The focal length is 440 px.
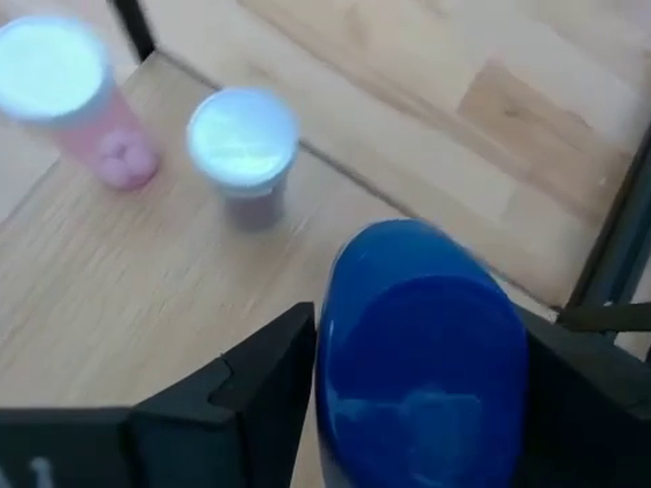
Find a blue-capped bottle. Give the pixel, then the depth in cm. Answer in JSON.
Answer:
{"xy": [422, 355], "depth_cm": 7.4}

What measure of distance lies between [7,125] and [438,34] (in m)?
0.215

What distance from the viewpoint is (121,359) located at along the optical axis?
15.5 centimetres

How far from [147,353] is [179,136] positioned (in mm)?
79

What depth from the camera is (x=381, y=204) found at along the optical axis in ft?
0.562

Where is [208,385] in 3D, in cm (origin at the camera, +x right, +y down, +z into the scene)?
(-1.7, 2.1, 6.6)

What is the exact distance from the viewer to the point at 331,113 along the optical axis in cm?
22.4

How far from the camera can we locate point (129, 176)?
15.8 centimetres

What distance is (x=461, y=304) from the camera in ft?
0.244

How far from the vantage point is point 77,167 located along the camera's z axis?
6.45 inches

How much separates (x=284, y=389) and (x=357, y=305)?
0.067 ft

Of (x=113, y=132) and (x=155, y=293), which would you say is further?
(x=155, y=293)

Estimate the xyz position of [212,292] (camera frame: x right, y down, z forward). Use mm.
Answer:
(-40, 17, 161)

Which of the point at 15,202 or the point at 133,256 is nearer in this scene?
the point at 133,256

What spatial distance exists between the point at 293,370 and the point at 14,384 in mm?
118

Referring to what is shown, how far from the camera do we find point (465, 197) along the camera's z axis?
0.223m

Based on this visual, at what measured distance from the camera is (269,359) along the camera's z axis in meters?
0.076
